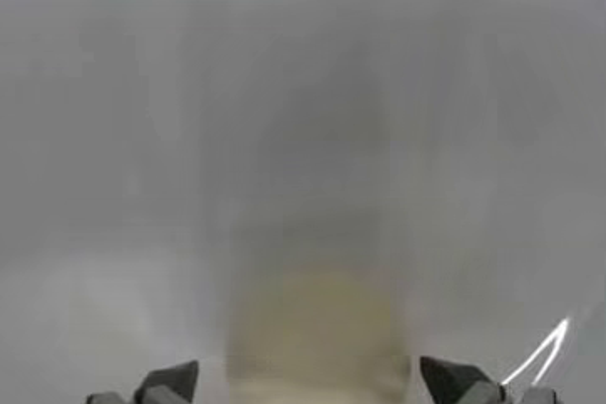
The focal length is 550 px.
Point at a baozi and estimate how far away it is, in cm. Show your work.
Location: (317, 331)
Endpoints: (228, 346), (407, 346)
Size in the image = 407 - 228 = 179 px
Physical size ≈ 8.1 cm
Depth = focal length · physical size / size in the image = 550 · 8.1 / 179 = 24.9 cm
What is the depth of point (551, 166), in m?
0.243
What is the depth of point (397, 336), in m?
0.250
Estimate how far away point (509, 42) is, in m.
0.234
